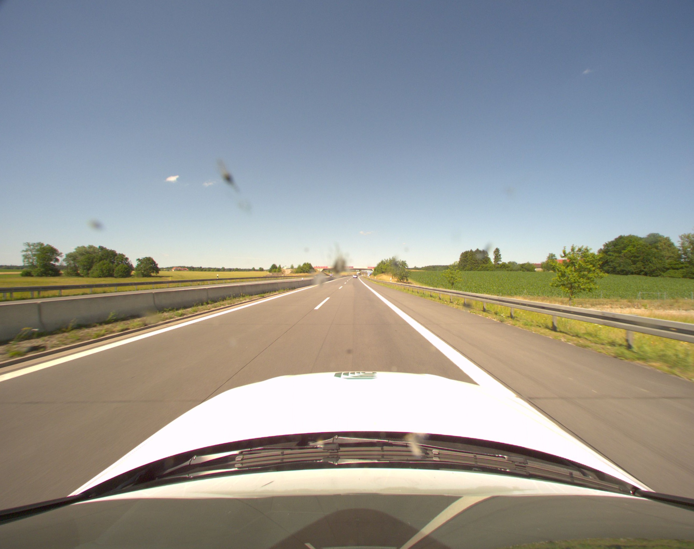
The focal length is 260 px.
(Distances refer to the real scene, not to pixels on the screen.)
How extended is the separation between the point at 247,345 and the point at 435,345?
13.4 feet

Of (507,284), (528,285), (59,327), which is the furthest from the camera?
(507,284)

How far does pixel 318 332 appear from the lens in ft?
22.6

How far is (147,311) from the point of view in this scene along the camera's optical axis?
9249 millimetres

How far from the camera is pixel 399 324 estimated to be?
796 cm

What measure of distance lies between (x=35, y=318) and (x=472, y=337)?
10595 millimetres

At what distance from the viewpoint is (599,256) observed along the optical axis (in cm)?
1734

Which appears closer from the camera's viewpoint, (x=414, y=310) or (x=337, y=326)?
(x=337, y=326)

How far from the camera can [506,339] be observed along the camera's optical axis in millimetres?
5988

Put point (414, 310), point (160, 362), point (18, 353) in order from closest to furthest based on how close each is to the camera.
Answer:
point (160, 362)
point (18, 353)
point (414, 310)

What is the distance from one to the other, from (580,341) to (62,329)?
12393 millimetres

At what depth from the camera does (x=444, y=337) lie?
6.12m

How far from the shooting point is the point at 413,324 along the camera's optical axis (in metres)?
8.18

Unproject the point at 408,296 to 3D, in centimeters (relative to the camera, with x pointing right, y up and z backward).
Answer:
(416, -167, -1902)

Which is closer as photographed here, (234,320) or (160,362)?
(160,362)

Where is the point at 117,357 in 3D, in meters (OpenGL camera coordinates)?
(-4.39, -1.56, -4.85)

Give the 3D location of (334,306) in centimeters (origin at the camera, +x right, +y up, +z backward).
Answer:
(-87, -162, -1259)

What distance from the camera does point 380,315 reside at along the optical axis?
9.87m

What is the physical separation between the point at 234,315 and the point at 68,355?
16.7 ft

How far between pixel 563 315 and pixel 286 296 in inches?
617

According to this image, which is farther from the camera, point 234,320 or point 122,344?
point 234,320

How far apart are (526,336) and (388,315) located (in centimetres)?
462

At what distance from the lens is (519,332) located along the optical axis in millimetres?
6798
